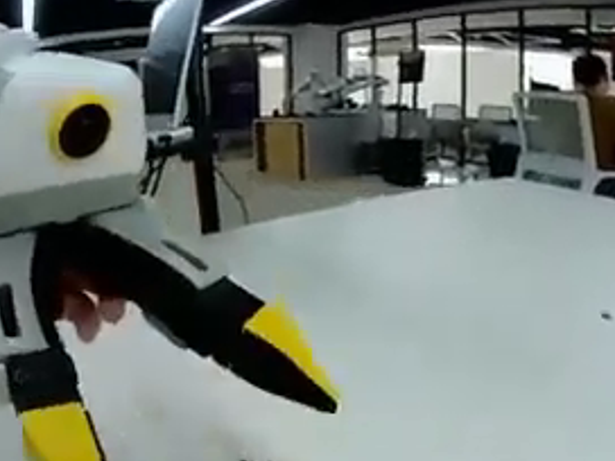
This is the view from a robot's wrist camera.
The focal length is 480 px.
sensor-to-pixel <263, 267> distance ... 55.1 cm
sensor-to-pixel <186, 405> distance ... 29.3 cm
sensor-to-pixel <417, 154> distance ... 481.0 cm
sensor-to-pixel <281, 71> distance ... 559.9 cm
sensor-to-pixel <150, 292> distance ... 17.8 cm
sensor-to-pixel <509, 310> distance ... 40.7 cm
